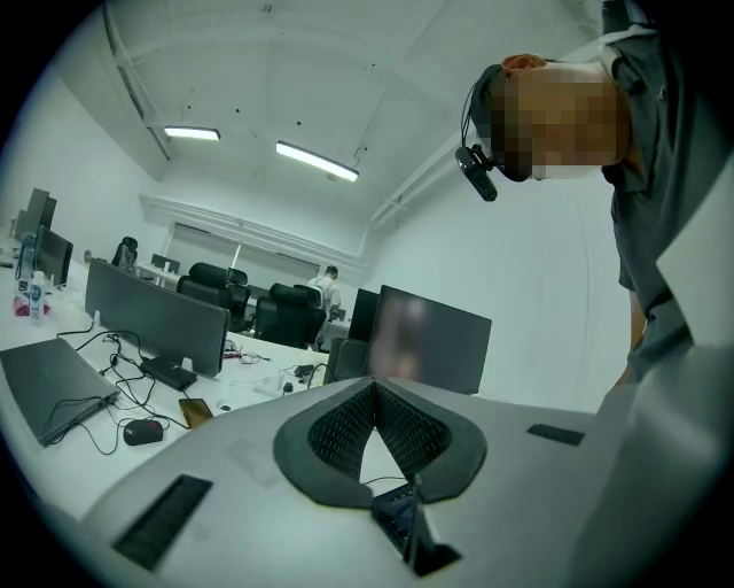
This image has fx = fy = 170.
How much further from the camera does the surface at (249, 255) appear to be than the surface at (499, 347)? No need to be exact. Use a full sentence.
Answer:
The extra depth of the surface at (249, 255) over the surface at (499, 347) is 2.1 m.
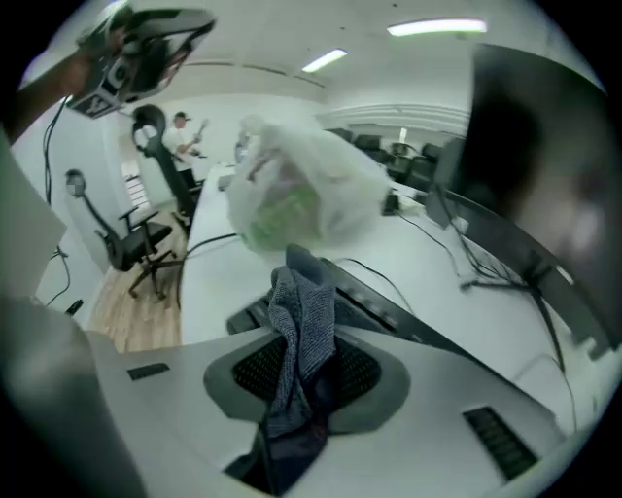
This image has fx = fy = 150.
How much further from the camera does the surface at (202, 224) appear to be than the surface at (406, 279)? No need to be exact. Use a full sentence.
Answer:
The extra depth of the surface at (202, 224) over the surface at (406, 279) is 0.1 m.
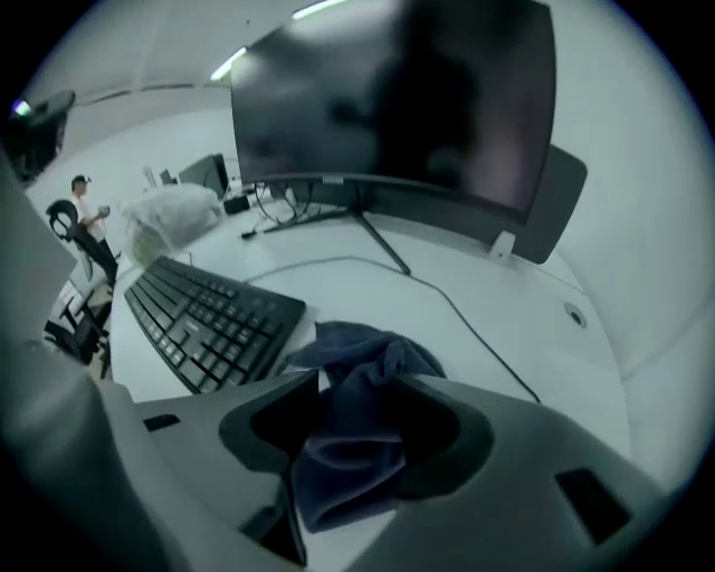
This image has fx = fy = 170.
How much further from the camera does the surface at (242, 223) appear to be than the surface at (496, 321)? No need to be exact. Use a full sentence.
Answer:
The extra depth of the surface at (242, 223) over the surface at (496, 321) is 0.2 m.
